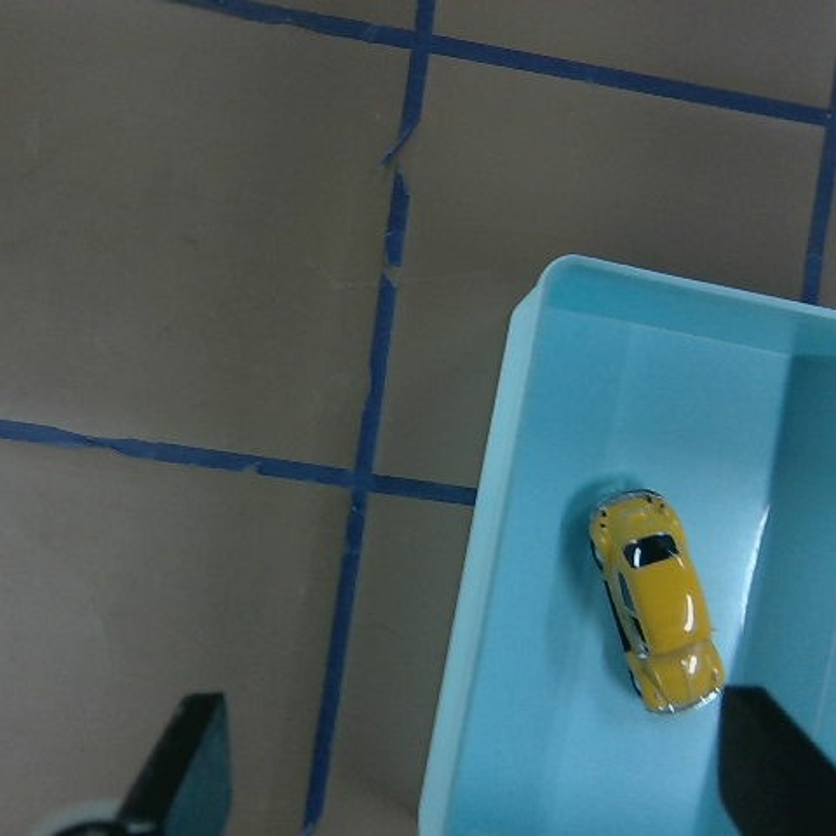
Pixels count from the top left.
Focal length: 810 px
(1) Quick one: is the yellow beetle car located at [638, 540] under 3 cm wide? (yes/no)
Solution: no
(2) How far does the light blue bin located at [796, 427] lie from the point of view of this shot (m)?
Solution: Roughly 0.458 m from the viewpoint.
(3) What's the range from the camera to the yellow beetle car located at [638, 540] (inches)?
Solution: 16.6 in.
